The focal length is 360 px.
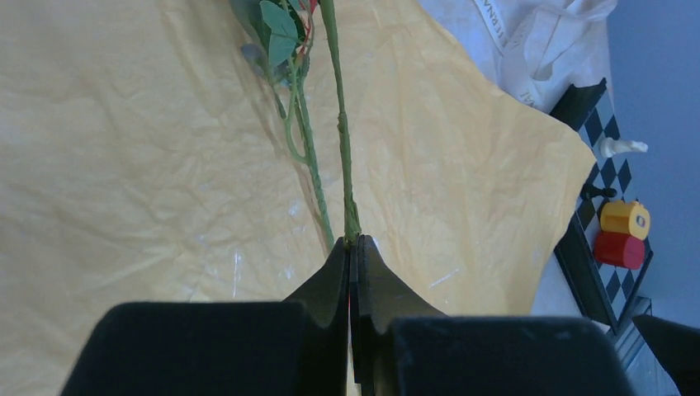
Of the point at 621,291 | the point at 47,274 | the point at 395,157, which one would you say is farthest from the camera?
the point at 621,291

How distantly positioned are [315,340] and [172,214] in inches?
7.68

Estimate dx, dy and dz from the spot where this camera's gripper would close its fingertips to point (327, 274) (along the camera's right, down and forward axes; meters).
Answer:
(-0.008, 0.002, -0.048)

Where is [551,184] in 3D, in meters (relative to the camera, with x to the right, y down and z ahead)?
(0.203, -0.014, 0.369)

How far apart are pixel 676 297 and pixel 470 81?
60.7cm

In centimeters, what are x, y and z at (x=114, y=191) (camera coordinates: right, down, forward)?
(-13.1, -0.3, 19.1)

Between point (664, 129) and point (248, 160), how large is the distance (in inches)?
24.90

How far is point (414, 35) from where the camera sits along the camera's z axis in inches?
11.90

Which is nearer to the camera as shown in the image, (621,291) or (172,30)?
(172,30)

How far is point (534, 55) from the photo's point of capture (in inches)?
16.07

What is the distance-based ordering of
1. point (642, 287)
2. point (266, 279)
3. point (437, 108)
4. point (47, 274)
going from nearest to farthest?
point (47, 274) → point (266, 279) → point (437, 108) → point (642, 287)

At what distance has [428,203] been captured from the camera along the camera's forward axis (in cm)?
32.0

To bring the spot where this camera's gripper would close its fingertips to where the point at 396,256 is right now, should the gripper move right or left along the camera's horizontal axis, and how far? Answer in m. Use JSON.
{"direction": "right", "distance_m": 0.035}

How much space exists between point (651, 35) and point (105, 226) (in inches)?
27.51

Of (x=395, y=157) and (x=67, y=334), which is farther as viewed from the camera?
(x=395, y=157)

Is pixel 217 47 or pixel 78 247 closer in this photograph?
pixel 78 247

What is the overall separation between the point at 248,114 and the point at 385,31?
134 millimetres

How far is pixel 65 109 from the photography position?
6.96 inches

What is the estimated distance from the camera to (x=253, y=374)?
0.099ft

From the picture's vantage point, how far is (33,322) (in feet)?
0.559

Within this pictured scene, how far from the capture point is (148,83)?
196mm

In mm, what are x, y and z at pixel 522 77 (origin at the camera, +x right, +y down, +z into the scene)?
(169, -123, 360)

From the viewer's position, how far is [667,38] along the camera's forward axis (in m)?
0.502

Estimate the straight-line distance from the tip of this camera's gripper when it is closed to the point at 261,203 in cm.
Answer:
11.0

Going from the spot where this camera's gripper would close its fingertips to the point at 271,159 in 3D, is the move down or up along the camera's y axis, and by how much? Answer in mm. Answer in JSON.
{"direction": "up", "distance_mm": 45}

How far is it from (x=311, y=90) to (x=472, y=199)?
190 millimetres

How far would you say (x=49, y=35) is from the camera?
172 millimetres
